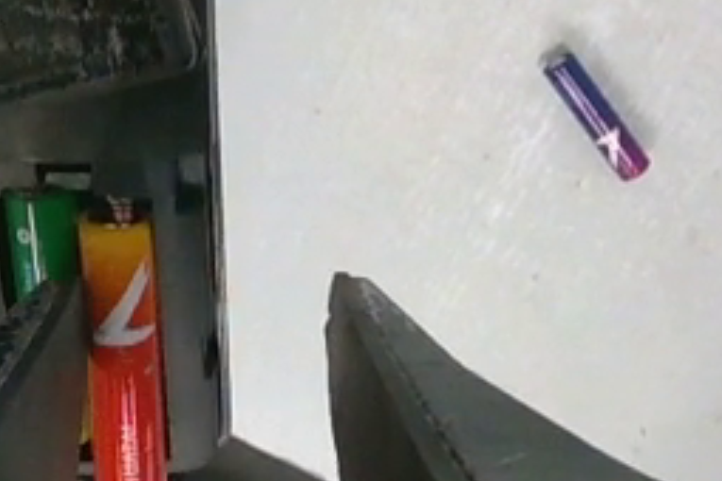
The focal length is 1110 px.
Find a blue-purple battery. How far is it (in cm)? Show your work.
Pixel: (593, 111)
Edge pixels: (549, 51), (639, 175)
Size in the image = sqrt((639 - 549)**2 + (175 - 51)**2) = 153 px
True size ~ 4.6 cm
Distance = focal length * true size / size in the image = 1110 * 4.6 / 153 = 33.4 cm
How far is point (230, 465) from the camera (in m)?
0.393
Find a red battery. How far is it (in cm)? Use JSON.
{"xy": [117, 244], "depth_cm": 14.8}
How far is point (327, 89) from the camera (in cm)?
35.0
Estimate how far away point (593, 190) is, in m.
0.347
